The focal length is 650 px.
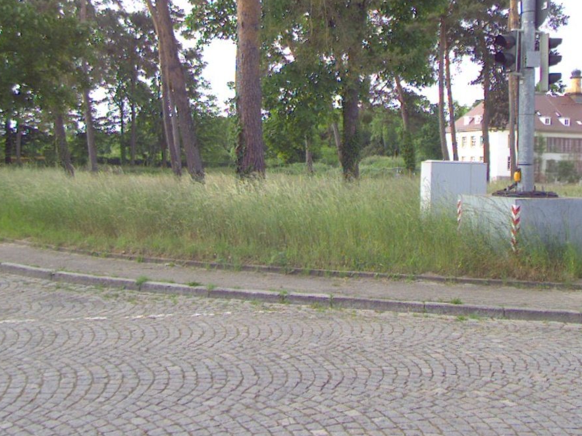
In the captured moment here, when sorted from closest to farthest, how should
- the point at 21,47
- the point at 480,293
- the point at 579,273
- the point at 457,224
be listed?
the point at 480,293, the point at 579,273, the point at 457,224, the point at 21,47

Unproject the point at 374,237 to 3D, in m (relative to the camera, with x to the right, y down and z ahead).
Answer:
(1.25, 0.27, 10.07)

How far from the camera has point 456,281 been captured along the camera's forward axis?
8.94 meters

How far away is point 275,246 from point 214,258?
0.94 metres

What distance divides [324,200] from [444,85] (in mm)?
47464

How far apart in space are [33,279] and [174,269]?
196cm

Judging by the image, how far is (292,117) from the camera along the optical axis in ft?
78.8

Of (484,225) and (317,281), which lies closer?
(317,281)

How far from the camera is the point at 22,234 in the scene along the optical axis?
37.6 feet

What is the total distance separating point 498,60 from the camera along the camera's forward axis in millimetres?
9882

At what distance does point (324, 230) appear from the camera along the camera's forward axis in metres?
10.3

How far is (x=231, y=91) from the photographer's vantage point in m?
14.6

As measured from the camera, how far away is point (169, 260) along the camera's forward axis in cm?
984

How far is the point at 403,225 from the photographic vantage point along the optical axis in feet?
33.1

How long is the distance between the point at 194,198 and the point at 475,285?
4.98 m

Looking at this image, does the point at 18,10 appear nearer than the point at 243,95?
No

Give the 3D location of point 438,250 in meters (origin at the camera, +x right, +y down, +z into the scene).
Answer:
(2.07, 0.43, 9.47)

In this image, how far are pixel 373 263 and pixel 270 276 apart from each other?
4.83 ft

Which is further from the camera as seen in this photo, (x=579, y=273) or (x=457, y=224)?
(x=457, y=224)

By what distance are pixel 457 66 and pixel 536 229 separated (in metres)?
54.0

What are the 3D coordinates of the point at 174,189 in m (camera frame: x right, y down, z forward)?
(-2.07, -0.48, 11.33)

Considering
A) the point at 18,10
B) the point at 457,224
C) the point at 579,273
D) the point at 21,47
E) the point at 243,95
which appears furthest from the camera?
the point at 21,47

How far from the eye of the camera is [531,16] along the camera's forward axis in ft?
32.6
